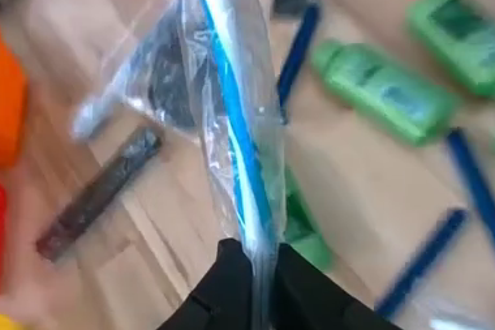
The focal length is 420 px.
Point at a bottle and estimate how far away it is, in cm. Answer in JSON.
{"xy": [404, 102], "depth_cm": 26.4}
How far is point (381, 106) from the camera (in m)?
0.269
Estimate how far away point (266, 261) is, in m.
0.093
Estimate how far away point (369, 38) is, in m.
0.316
